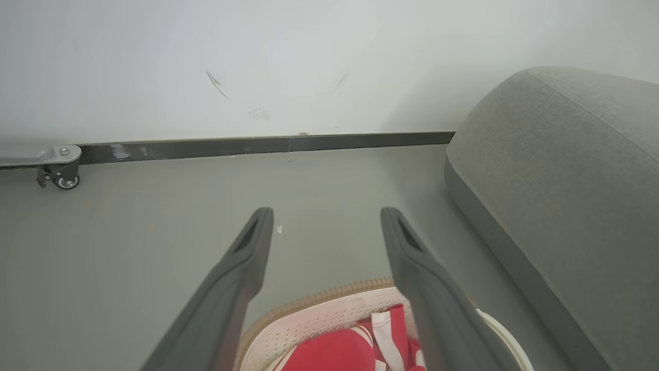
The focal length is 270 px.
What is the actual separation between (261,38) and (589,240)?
0.609 meters

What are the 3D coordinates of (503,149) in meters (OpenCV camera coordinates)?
(0.311, -0.064, 0.476)

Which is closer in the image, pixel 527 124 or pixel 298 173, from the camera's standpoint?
pixel 527 124

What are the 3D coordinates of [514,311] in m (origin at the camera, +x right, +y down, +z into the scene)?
(0.347, 0.236, 0.503)

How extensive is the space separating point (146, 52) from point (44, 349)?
463mm

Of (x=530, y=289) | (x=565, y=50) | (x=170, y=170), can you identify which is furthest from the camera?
(x=565, y=50)

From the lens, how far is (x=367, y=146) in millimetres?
786

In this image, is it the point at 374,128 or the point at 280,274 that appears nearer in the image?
the point at 280,274

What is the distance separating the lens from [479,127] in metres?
0.524

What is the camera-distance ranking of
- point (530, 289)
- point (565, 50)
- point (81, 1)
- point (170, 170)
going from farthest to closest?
1. point (565, 50)
2. point (170, 170)
3. point (530, 289)
4. point (81, 1)

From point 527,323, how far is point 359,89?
22.91 inches

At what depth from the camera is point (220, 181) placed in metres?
0.598

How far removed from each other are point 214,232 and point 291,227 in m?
0.144

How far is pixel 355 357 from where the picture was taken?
0.323 meters

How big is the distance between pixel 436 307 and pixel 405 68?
66.0cm

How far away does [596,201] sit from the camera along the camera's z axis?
0.355 metres

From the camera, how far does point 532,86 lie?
0.442m

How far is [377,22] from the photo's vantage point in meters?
0.528

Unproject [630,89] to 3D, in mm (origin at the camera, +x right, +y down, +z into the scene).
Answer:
(486, -154, 401)

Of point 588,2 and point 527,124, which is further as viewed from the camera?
point 588,2

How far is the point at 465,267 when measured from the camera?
0.554 m

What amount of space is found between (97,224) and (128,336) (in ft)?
0.716

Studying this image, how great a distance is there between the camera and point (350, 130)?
732 millimetres
